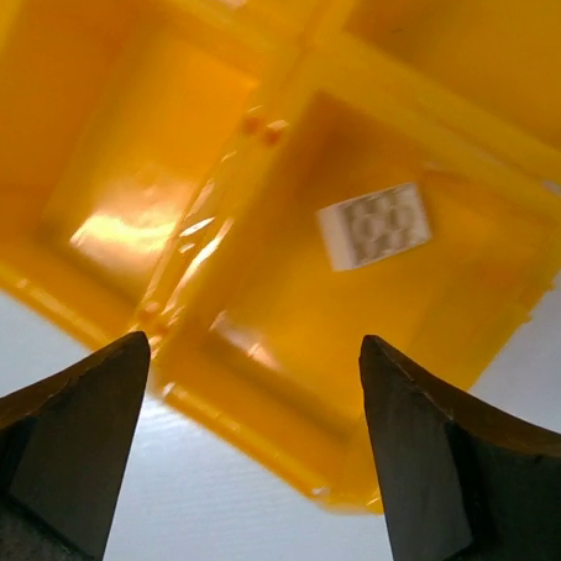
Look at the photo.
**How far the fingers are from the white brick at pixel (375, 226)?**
approx. 4.3 inches

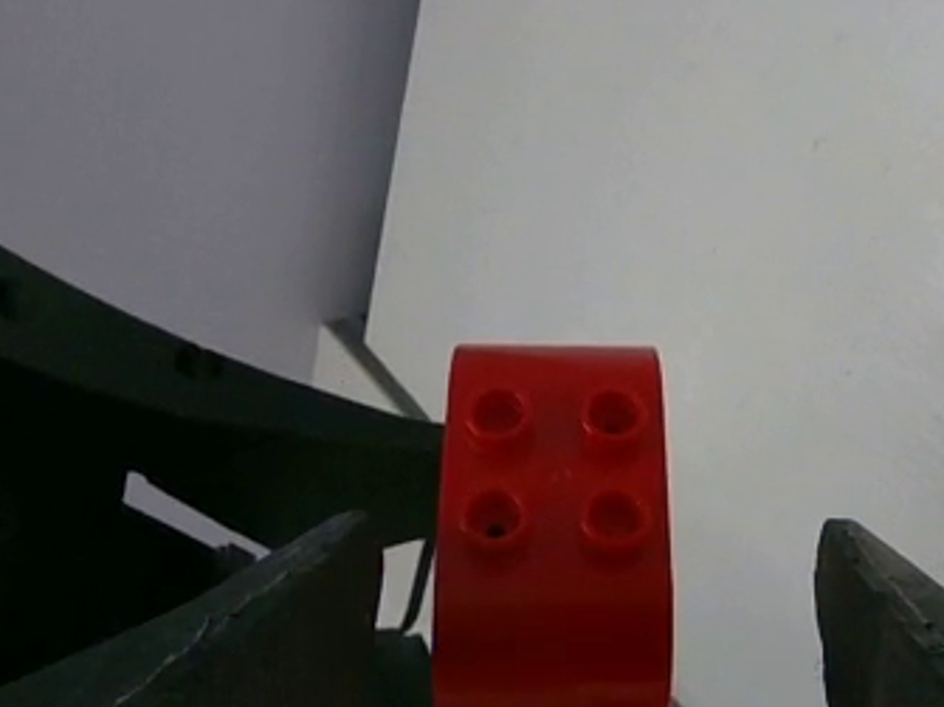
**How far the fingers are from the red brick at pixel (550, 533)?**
approx. 0.6 inches

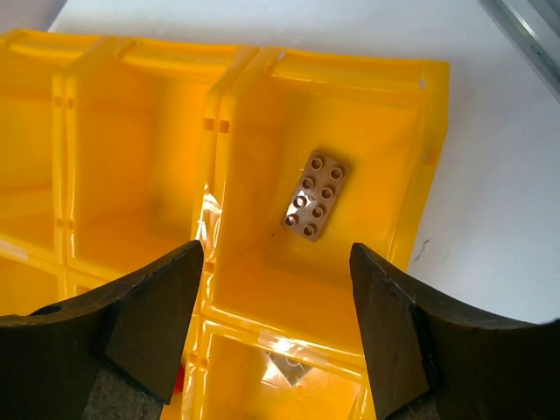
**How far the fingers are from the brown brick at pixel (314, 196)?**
approx. 4.5 inches

